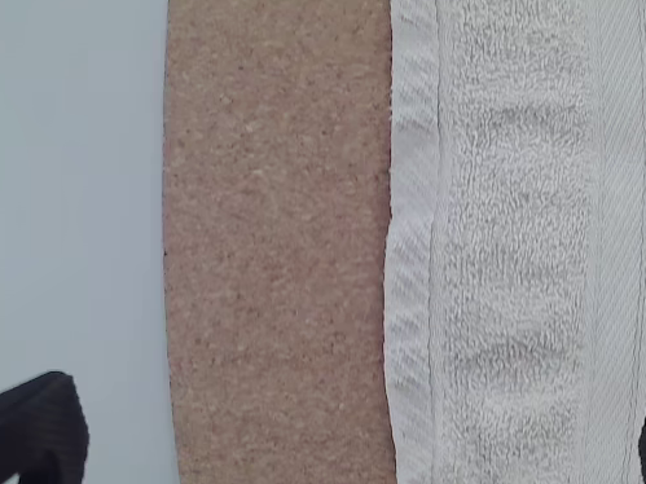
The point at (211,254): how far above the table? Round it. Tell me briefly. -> Relative to the table, the height of the point at (211,254) is 0cm.
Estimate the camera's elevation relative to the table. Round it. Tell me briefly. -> The lens's height over the table is 21cm.
